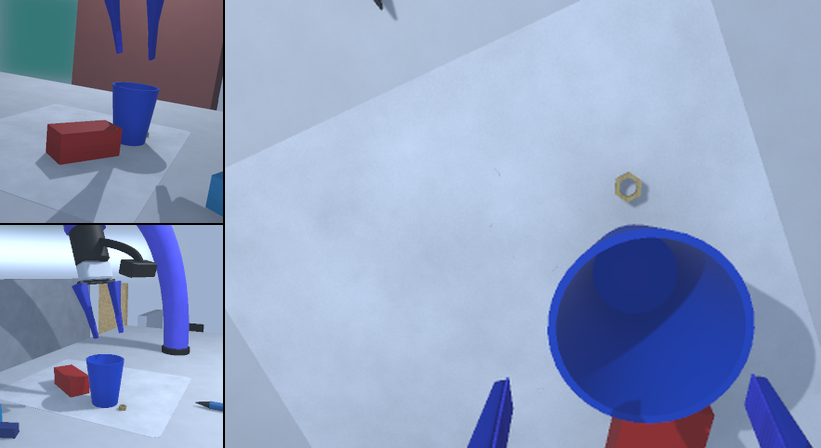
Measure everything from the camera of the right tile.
the nut at pixel (633, 196) distance from lens - 227 mm.
the spot at (611, 174) depth - 234 mm.
camera-to-cup at pixel (650, 325) distance - 221 mm.
the spot at (247, 202) distance from the cup at pixel (650, 325) - 220 mm.
the spot at (247, 202) or the spot at (740, 75) in front - The spot at (740, 75).
the spot at (491, 106) depth from viewpoint - 240 mm.
sensor-to-spot at (508, 322) distance - 254 mm.
the spot at (406, 245) camera distance - 258 mm.
